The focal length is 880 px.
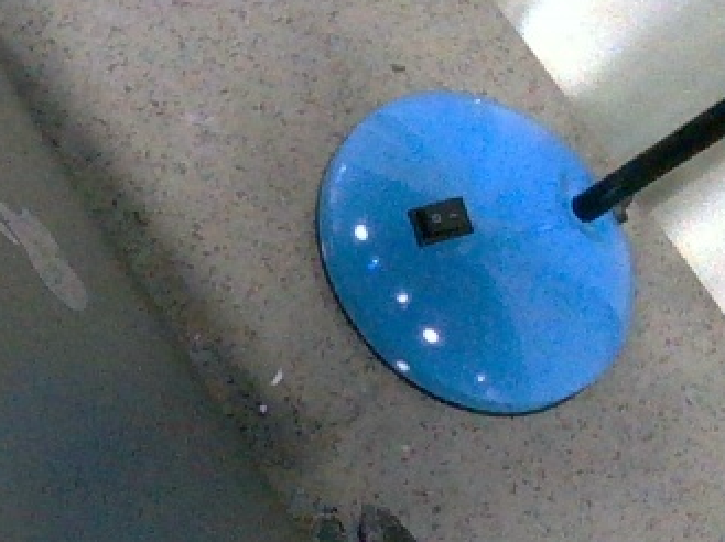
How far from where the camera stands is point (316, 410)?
0.310m

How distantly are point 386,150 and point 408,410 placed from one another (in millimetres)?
103

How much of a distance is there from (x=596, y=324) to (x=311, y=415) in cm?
12.5

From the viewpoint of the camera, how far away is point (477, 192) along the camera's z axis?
34.8 cm

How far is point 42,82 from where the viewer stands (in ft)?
1.053

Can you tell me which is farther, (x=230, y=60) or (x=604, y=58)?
(x=604, y=58)

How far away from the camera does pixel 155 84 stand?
1.121 feet

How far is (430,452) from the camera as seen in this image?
323 mm

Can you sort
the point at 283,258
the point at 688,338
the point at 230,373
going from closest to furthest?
the point at 230,373 → the point at 283,258 → the point at 688,338

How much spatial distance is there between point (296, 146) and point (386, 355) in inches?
3.71

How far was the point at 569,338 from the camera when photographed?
13.80 inches

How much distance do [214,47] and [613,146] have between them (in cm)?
19.8

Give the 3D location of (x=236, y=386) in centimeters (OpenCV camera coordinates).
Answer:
(-4.4, 4.0, 30.1)

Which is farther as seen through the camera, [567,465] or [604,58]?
[604,58]

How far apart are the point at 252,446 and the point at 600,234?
17.0 cm

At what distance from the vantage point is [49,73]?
1.061 ft

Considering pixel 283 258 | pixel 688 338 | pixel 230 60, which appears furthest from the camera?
pixel 688 338

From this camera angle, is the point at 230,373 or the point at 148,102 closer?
the point at 230,373

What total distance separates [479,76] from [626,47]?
6.5cm

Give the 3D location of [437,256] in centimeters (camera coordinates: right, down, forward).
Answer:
(2.7, -0.5, 33.2)

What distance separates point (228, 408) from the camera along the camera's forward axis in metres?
0.297

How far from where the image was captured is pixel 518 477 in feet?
1.097

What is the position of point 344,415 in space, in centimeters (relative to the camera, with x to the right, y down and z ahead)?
(-0.7, 5.2, 31.4)
